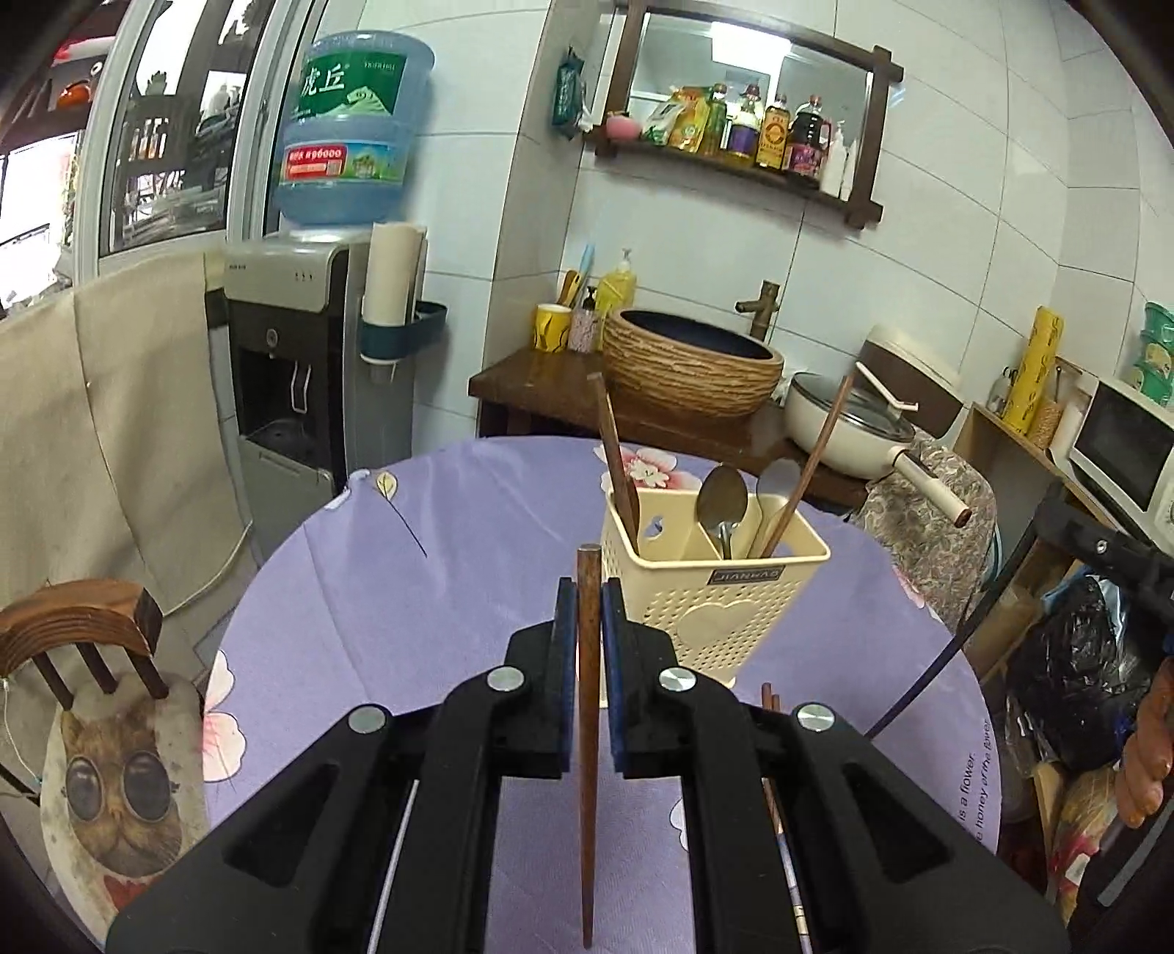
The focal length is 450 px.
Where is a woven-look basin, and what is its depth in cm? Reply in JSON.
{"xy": [679, 362], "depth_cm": 74.7}
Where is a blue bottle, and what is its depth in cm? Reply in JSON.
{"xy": [352, 130], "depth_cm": 49.8}
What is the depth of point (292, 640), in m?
0.281
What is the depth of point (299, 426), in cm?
79.6
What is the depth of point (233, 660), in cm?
24.5
